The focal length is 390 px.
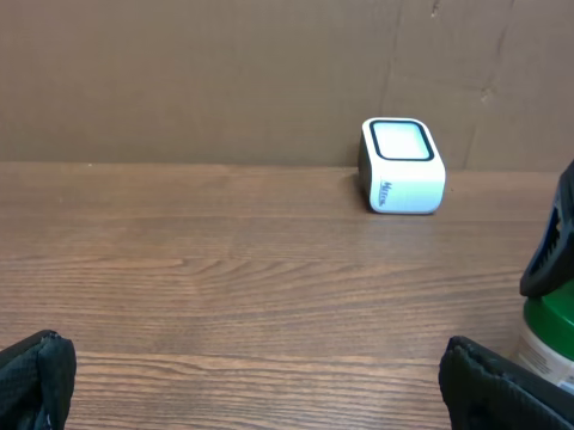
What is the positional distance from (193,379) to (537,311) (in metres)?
0.23

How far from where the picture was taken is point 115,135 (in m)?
0.62

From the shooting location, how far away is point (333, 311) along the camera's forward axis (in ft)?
1.15

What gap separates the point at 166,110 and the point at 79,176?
0.17 metres

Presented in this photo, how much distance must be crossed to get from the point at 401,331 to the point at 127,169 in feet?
1.53

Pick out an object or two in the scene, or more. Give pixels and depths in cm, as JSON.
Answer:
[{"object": "brown cardboard wall", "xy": [169, 72], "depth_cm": 57.5}]

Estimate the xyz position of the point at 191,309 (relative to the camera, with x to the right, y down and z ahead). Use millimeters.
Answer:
(-85, 85, 340)

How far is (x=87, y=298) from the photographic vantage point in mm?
342

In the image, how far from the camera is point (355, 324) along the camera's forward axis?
338 mm

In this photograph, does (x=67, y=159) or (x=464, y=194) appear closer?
(x=464, y=194)

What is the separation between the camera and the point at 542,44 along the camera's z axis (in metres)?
0.56

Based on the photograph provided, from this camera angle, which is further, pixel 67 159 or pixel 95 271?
pixel 67 159

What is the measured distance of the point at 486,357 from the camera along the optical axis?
8.4 cm

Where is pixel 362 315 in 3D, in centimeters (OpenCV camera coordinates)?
(6.6, 8.9, 34.8)

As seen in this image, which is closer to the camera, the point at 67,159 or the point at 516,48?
the point at 516,48

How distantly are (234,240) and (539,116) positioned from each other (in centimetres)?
50.2

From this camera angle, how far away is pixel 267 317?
0.34m

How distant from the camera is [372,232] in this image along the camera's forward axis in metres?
0.47
